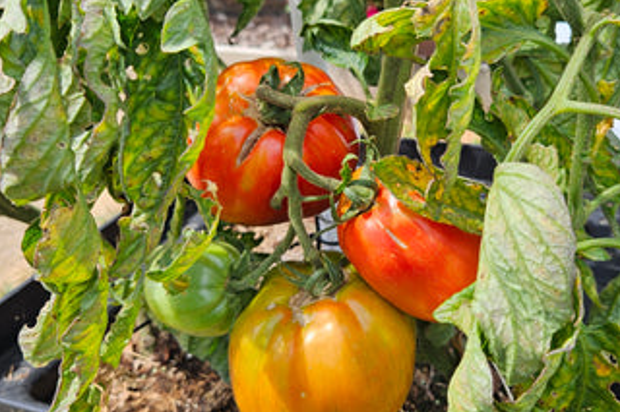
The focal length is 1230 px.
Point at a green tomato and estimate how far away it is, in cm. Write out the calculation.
Position in the image: (198, 296)
Edges: (157, 322), (235, 264)
Apparent size = √((235 - 157)² + (322 - 264)²) = 97 px
Actual size ≈ 4.9 cm
Depth = focal length × actual size / apparent size = 1230 × 4.9 / 97 = 62.1 cm
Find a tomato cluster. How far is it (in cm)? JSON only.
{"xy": [289, 325], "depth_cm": 60.6}
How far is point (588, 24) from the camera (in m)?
0.506
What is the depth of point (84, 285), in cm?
47.2
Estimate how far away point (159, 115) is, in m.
0.493
